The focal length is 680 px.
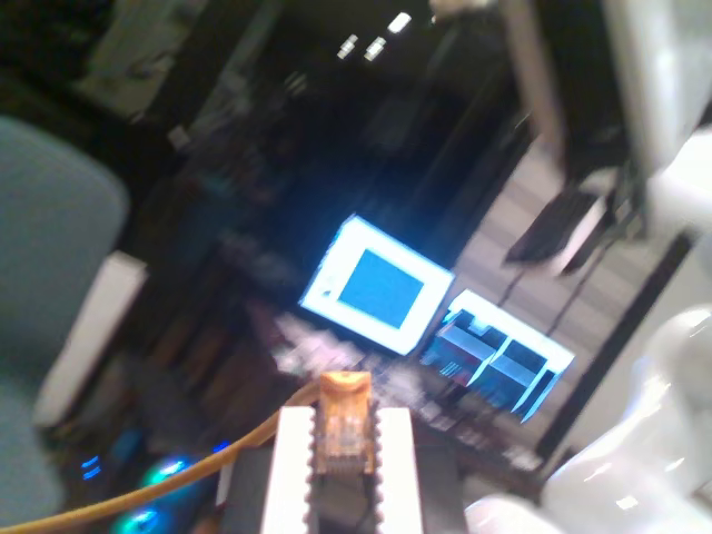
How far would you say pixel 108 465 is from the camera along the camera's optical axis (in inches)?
71.79

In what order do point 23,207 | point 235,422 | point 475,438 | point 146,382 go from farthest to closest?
point 475,438 > point 235,422 > point 146,382 > point 23,207

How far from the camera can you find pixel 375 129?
3009mm

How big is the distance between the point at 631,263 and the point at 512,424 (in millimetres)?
1104

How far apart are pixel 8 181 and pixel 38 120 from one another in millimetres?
1496

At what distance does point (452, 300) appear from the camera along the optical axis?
3.043 metres

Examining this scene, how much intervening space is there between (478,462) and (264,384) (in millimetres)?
771

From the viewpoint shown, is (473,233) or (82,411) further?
(473,233)

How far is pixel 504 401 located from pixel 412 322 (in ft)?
1.769

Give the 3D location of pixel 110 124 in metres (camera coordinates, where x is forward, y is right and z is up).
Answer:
(2.684, -0.969, 0.581)

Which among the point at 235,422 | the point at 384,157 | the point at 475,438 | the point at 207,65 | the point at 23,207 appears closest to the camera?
the point at 23,207

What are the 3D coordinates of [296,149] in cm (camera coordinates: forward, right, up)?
(292.0, -26.2, 52.7)

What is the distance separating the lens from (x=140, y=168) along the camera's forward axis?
8.972 ft

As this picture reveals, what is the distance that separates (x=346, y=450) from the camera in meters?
0.120

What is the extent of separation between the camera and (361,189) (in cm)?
304.3

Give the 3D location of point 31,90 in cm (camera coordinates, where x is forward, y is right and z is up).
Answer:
(259.2, -123.3, 68.7)

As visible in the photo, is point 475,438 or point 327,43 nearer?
point 475,438

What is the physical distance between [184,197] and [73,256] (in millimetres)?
1425

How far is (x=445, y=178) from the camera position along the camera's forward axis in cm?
315.8

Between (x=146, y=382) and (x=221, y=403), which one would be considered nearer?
(x=146, y=382)

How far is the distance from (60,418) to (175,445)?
0.531 metres

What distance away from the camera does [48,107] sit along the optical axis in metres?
2.615

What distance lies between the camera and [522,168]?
10.637 ft
